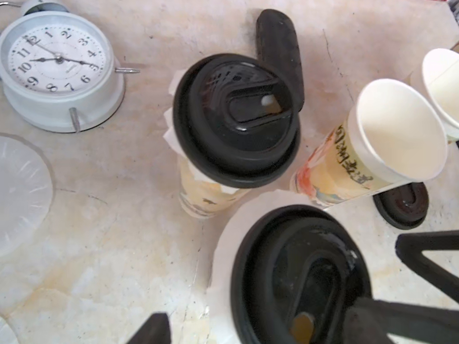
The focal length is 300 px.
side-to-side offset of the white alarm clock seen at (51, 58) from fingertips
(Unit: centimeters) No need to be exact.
left 21
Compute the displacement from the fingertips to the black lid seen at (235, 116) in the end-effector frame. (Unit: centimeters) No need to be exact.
left 1, up 2 and forward 12
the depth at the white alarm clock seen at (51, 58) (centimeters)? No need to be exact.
31
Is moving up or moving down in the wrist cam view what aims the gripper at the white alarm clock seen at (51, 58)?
up
